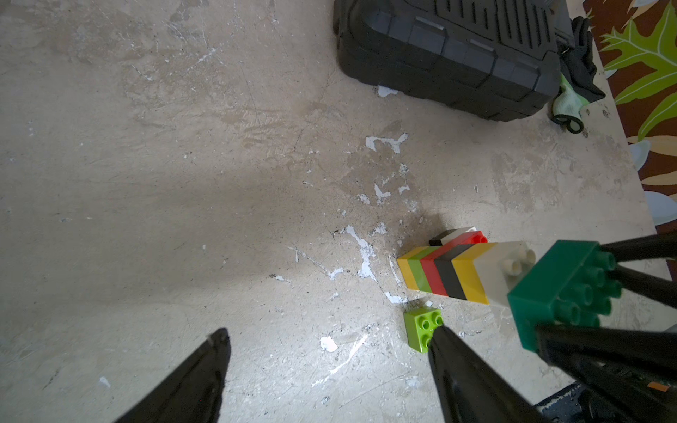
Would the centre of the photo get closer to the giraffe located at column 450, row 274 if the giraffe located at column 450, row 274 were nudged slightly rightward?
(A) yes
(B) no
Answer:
B
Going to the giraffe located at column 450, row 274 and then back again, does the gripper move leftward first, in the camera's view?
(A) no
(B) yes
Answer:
A
